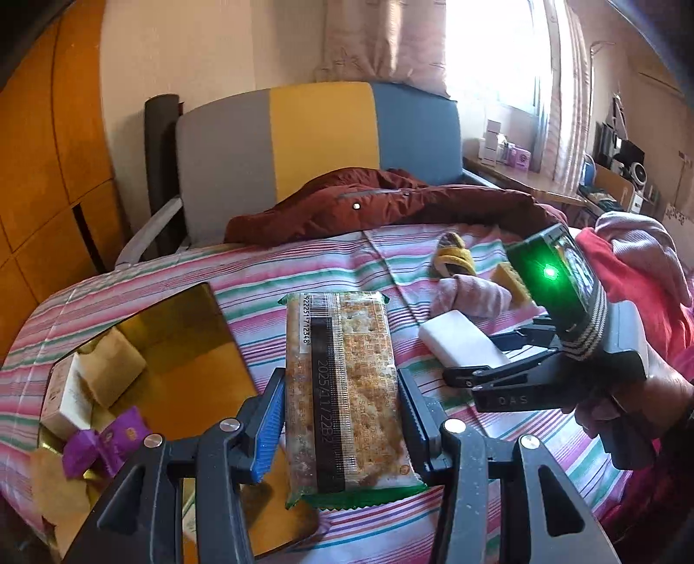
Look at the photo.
Guess how far the open box near (182, 347) is from the lens. (Unit: mm) Leave out the unit. Answer: 269
Work out how far pixel (482, 159) is from the camera's viewpoint. (Unit: mm) Leave out the unit. Answer: 1046
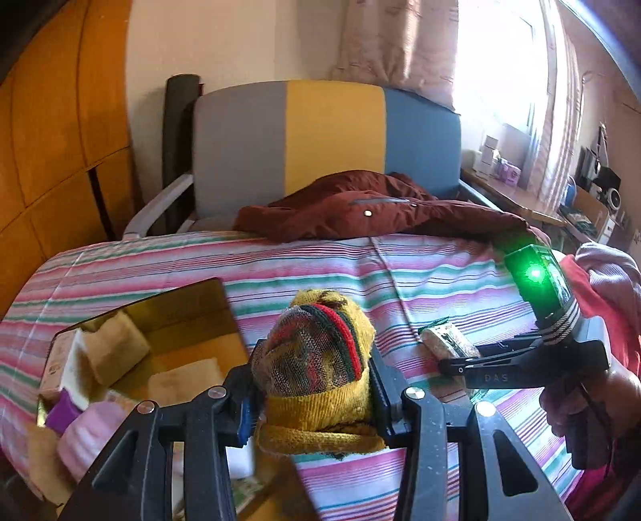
Guess how far pixel (414, 180) is from the lens. (Unit: mm) Leave out the unit. Answer: 877
Work out how far the striped bed near (400, 272) is from the camera's viewpoint. (Unit: mm) Leave out the unit. Answer: 363
